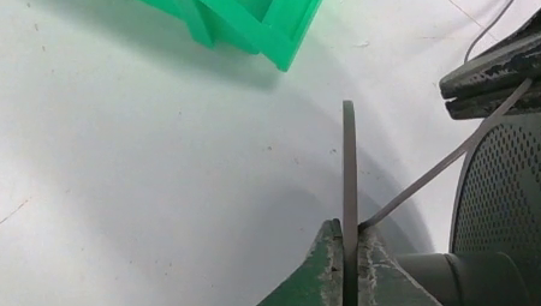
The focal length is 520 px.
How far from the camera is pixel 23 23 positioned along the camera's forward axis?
0.343 metres

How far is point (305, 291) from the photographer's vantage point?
3.66 inches

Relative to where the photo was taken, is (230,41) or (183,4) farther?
(230,41)

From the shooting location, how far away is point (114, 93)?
33.0 centimetres

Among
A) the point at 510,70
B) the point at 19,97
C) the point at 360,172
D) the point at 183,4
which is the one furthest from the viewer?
the point at 19,97

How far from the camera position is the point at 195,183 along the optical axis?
316mm

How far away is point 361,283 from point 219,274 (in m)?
0.217

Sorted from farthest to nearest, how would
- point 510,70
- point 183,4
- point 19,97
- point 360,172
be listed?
point 19,97 → point 360,172 → point 183,4 → point 510,70

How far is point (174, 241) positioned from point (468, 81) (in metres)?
0.214

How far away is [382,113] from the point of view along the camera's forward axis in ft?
1.047

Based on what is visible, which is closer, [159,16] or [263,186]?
[263,186]

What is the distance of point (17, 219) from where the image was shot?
317 millimetres

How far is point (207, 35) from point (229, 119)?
0.050 meters

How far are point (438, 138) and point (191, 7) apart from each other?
0.533 ft

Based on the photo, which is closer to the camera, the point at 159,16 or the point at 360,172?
the point at 360,172

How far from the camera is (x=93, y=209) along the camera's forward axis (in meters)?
0.316

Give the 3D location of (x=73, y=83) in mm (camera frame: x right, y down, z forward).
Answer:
(-114, -41, 333)

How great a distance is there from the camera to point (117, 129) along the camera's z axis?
0.325m

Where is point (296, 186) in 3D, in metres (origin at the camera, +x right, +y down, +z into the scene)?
(0.017, 0.020, 0.312)

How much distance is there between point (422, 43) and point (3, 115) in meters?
0.257

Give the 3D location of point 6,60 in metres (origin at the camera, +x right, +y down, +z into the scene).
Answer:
(-0.153, -0.054, 0.338)

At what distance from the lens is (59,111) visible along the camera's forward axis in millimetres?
330

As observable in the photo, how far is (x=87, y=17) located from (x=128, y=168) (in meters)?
0.099
